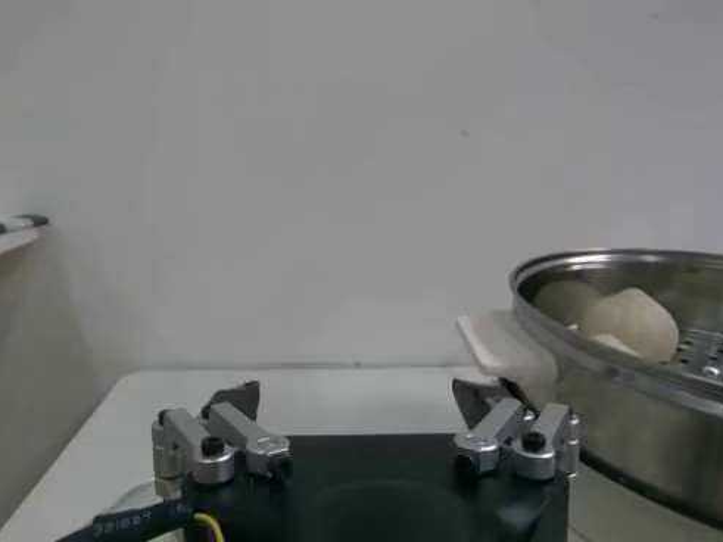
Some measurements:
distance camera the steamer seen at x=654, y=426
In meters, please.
0.25 meters.

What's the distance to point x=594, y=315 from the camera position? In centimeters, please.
43 centimeters.

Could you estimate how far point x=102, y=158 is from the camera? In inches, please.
23 inches.

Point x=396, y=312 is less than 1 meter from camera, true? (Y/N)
Y.

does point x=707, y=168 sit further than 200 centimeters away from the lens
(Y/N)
N.

